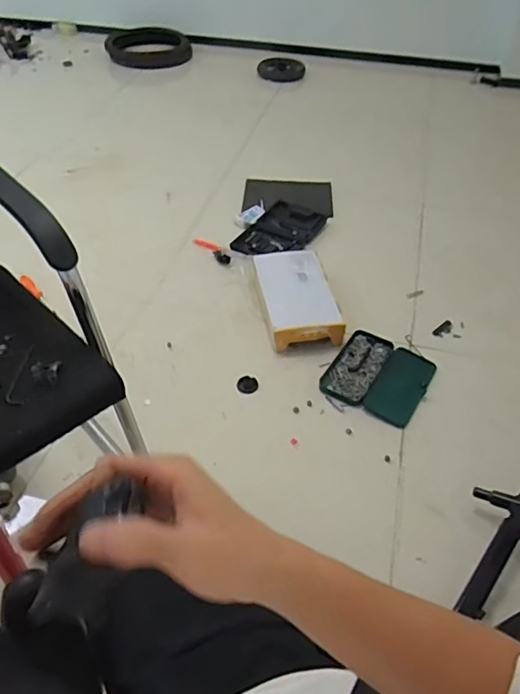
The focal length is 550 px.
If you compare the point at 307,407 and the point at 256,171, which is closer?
the point at 307,407

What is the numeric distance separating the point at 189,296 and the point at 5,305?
69.6 centimetres

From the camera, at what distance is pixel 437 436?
1280mm

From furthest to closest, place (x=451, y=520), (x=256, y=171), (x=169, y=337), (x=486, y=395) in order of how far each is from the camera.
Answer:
(x=256, y=171) → (x=169, y=337) → (x=486, y=395) → (x=451, y=520)

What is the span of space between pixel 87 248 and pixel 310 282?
2.254 ft

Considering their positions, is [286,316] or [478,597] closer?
[478,597]

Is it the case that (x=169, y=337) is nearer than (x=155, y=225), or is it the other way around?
(x=169, y=337)

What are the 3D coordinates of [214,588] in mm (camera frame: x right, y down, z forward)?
(-24, 129, 294)

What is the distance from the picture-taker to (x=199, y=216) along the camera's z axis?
194.3 centimetres

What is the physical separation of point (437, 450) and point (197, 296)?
0.783 m

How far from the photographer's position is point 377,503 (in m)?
1.194

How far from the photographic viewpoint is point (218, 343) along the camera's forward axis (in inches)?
59.22

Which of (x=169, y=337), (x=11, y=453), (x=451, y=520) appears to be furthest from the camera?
(x=169, y=337)

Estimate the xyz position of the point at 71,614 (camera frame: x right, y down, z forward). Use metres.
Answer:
(-0.187, 0.265, 0.543)

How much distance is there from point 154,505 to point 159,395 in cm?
113.1

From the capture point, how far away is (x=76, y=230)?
172.4cm

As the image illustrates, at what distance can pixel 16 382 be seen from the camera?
0.793 metres

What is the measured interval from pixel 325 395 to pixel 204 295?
481mm

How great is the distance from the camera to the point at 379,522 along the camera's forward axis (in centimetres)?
117.2

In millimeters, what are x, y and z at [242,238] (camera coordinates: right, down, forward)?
(-61, -373, 1884)

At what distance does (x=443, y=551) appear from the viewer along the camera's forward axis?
1.108 m

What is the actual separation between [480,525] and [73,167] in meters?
1.768

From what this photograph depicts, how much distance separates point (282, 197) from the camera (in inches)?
78.45
